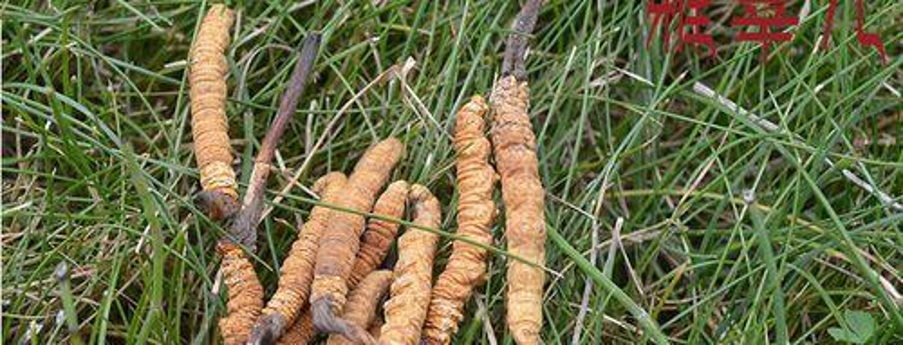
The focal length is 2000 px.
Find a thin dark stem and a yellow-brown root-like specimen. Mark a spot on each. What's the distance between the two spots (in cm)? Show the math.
Thin dark stem: at (269, 145), depth ≈ 38.0 cm
Yellow-brown root-like specimen: at (349, 232), depth ≈ 36.2 cm
Gap in the image plane ≈ 2.3 cm
Depth gap = 38.0 − 36.2 = 1.8 cm
Total distance = √(gap in the image plane² + depth gap²) = √(2.3² + 1.8²) = 2.9 cm
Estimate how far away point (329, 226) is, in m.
0.363
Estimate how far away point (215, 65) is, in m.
0.392
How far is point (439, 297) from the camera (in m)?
0.354
